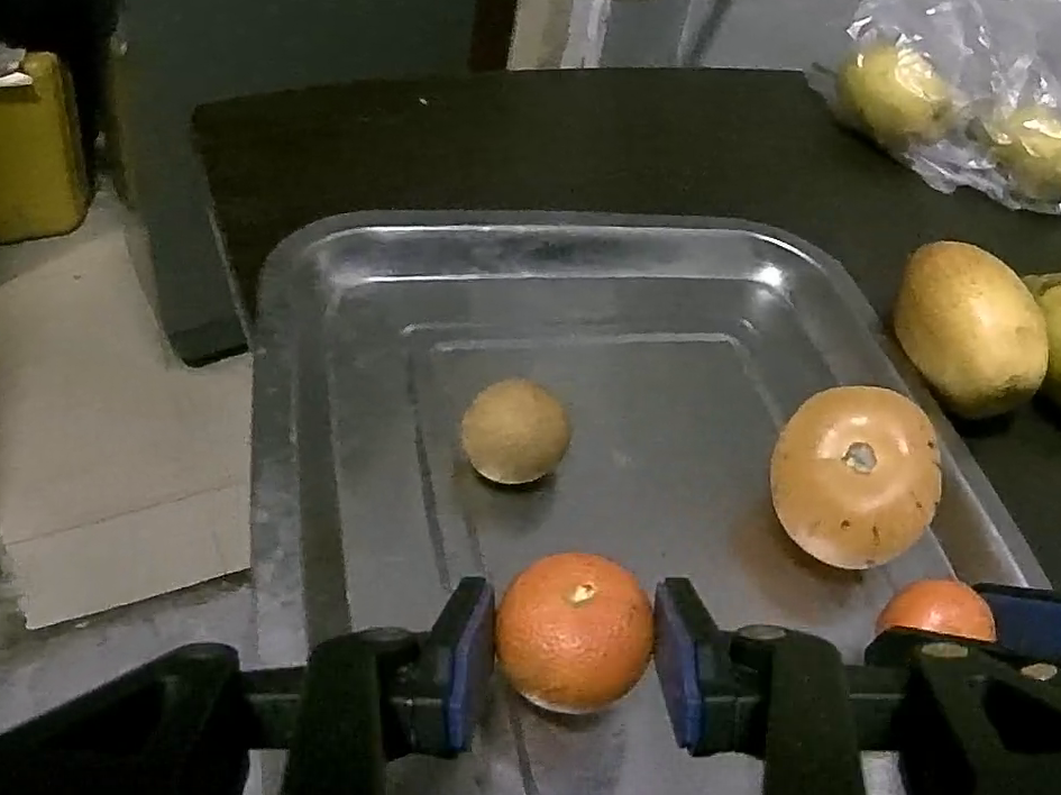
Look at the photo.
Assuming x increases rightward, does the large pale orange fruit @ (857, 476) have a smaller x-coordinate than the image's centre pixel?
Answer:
no
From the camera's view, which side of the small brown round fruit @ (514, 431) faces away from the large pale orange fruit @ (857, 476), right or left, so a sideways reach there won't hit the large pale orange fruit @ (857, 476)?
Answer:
left
